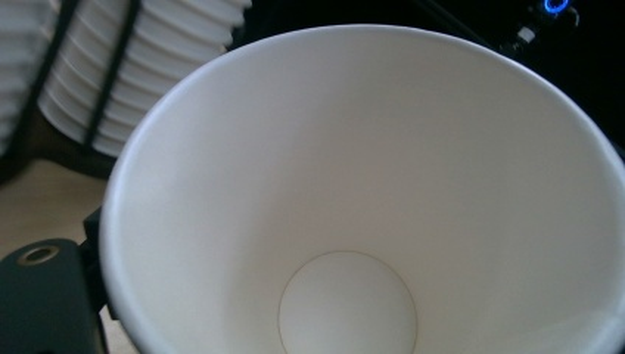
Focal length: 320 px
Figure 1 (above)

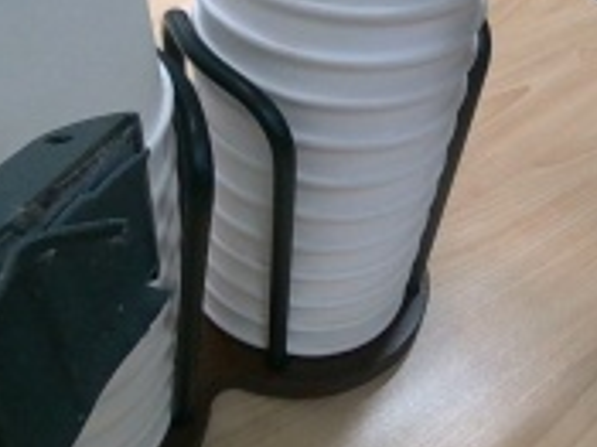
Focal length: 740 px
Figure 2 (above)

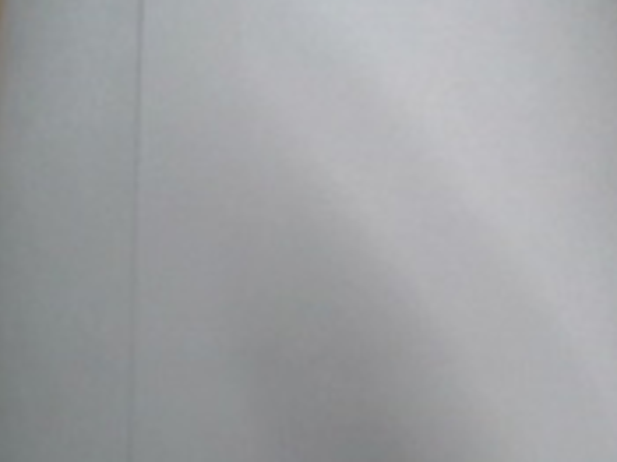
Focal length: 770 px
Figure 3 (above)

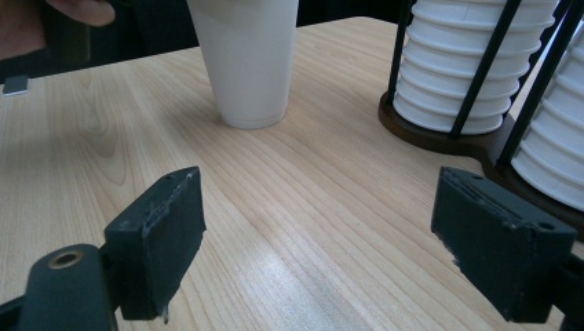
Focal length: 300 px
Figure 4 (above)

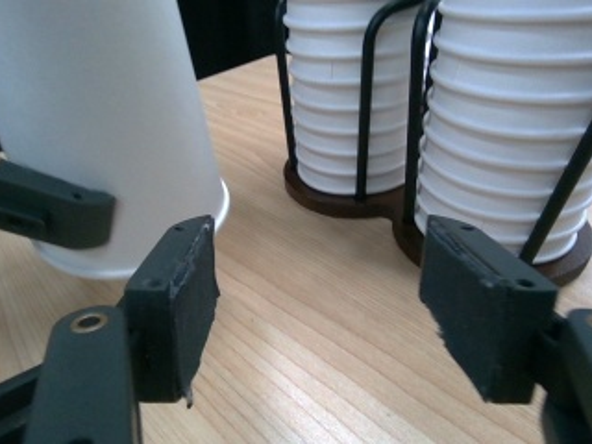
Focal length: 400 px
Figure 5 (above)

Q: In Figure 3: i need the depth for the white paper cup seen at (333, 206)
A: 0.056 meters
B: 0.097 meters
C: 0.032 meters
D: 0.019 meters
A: A
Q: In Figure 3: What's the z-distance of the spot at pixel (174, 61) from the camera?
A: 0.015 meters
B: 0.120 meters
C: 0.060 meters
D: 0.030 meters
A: C
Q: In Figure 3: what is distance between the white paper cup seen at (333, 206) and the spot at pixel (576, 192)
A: 0.020 meters
